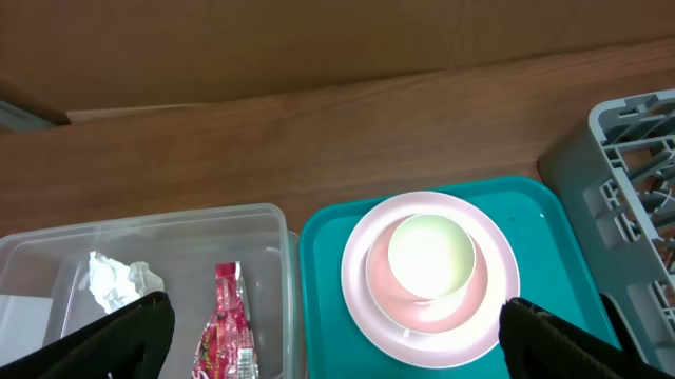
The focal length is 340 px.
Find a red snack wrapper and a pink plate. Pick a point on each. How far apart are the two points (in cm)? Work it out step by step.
Red snack wrapper: pixel (226, 359), depth ≈ 35.7 cm
Pink plate: pixel (439, 351), depth ≈ 34.3 cm
Gap in the image plane ≈ 22.0 cm
Depth gap = 35.7 − 34.3 = 1.4 cm
Total distance = √(gap in the image plane² + depth gap²) = √(22.0² + 1.4²) = 22.0 cm
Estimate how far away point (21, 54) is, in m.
0.47
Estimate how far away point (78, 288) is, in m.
0.43
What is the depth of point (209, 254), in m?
0.43
